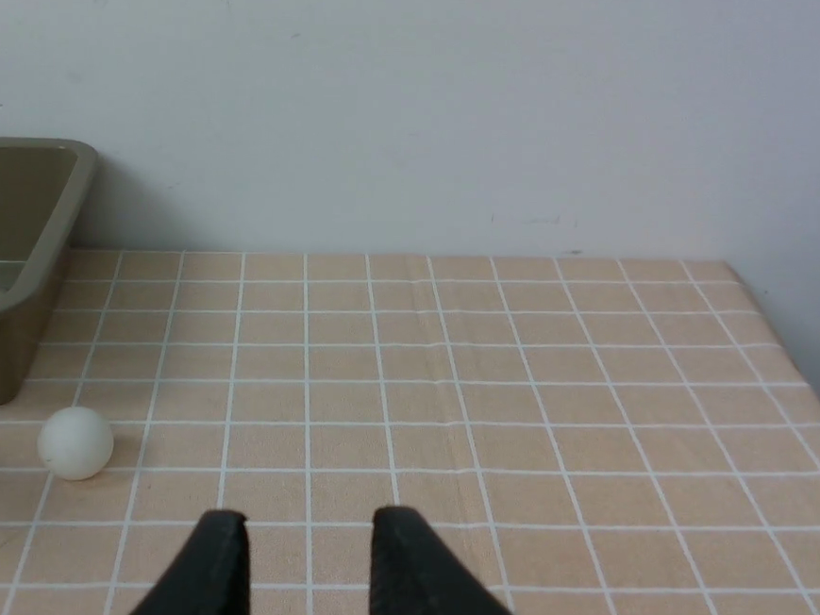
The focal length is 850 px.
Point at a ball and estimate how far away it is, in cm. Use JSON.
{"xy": [74, 436], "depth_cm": 46.1}
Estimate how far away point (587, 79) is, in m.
0.591
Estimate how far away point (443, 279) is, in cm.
65.2
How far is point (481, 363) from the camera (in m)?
0.568
